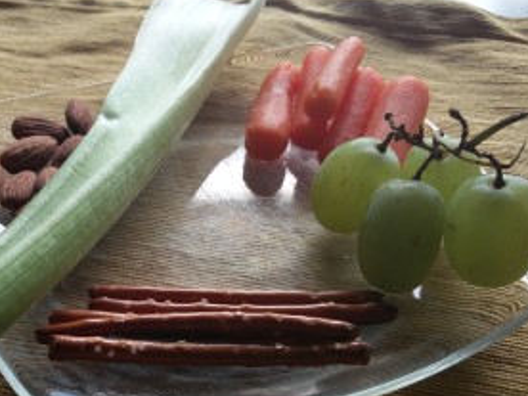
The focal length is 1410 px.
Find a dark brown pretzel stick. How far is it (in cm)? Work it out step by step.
Pixel: (205, 326)
Edge pixels: (37, 330), (354, 330)
Apparent size = 354 - 37 = 317 px
Real size: about 7.6 cm
Depth = focal length * real size / apparent size = 1410 * 7.6 / 317 = 33.8 cm
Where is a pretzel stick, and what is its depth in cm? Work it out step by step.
Pixel: (205, 351)
Edge pixels: (48, 351), (370, 354)
Apparent size = sqrt((370 - 48)^2 + (354 - 351)^2) = 322 px
Real size: about 7.6 cm
Depth = focal length * real size / apparent size = 1410 * 7.6 / 322 = 33.3 cm
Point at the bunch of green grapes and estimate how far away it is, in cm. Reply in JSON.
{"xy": [431, 209], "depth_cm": 34.2}
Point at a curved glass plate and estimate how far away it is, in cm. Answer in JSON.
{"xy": [228, 257], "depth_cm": 37.3}
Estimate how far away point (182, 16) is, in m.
0.456
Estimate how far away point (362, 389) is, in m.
0.327
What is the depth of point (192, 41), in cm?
44.3
